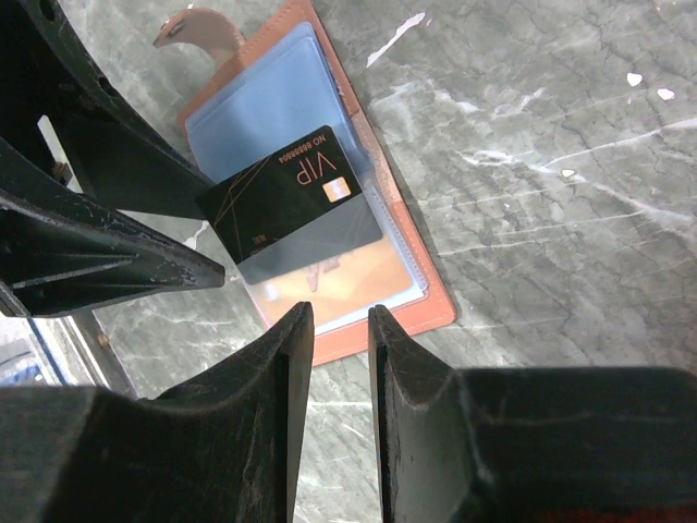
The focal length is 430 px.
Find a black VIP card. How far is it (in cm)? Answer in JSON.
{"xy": [294, 211], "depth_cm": 20.0}
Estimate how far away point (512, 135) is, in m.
0.163
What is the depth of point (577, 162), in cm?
15.4
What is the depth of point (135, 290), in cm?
19.1
